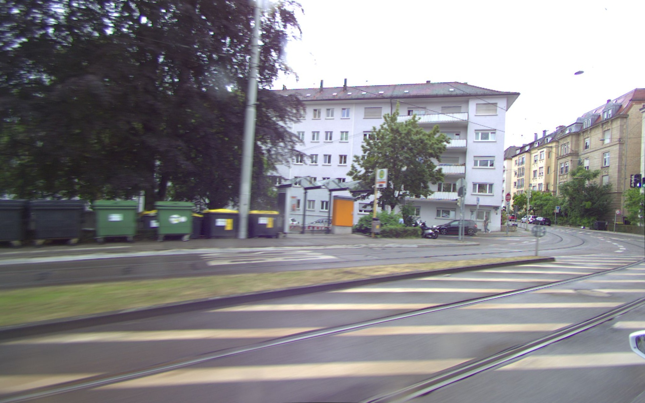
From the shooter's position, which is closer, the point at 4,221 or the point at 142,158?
the point at 4,221

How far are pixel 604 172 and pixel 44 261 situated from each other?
7085 centimetres

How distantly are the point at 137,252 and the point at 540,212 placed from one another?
250 feet

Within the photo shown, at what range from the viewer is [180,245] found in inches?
443

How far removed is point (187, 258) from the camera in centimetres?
957

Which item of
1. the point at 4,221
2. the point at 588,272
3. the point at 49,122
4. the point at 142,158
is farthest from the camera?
the point at 142,158

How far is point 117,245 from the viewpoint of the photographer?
35.4 feet

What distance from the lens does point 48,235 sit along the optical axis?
10259mm

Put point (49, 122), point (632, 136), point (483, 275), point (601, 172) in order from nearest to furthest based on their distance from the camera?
point (483, 275), point (49, 122), point (632, 136), point (601, 172)

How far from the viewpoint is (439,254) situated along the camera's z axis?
11985mm

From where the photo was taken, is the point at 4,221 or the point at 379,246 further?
the point at 379,246

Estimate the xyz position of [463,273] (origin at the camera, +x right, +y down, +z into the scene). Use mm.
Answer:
(3226, 1562, 7726)

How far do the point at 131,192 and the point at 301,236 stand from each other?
710 cm

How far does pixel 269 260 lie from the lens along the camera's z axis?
31.4 ft

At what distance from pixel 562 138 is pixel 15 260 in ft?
262

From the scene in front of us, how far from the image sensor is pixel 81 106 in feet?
37.0

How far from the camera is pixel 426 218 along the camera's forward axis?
38.3m

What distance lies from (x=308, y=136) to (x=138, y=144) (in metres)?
30.0

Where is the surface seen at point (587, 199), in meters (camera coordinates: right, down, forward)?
(41.54, -0.61, 52.43)

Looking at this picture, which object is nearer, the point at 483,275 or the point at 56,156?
the point at 483,275

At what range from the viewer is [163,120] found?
1388cm

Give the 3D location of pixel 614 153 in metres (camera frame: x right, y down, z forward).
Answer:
(46.08, -7.69, 52.70)

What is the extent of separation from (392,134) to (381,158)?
6.13 feet
